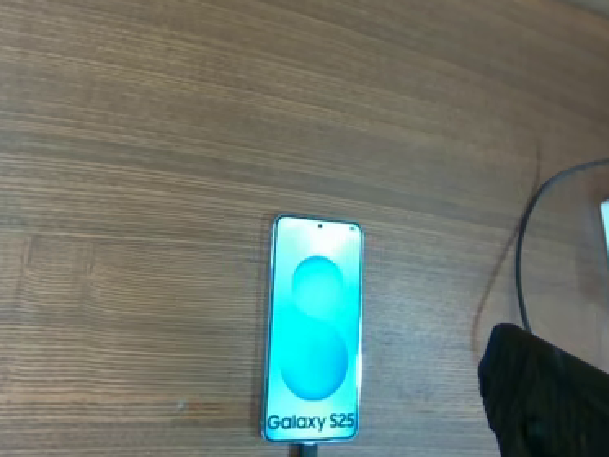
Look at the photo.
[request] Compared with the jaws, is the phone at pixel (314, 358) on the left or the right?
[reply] right
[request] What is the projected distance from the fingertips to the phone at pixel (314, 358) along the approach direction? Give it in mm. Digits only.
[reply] 191
